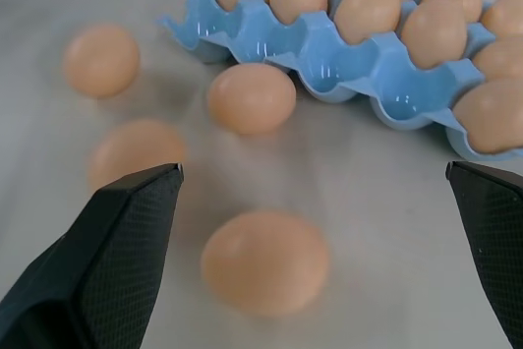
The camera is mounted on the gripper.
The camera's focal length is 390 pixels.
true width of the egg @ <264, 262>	4.9 cm
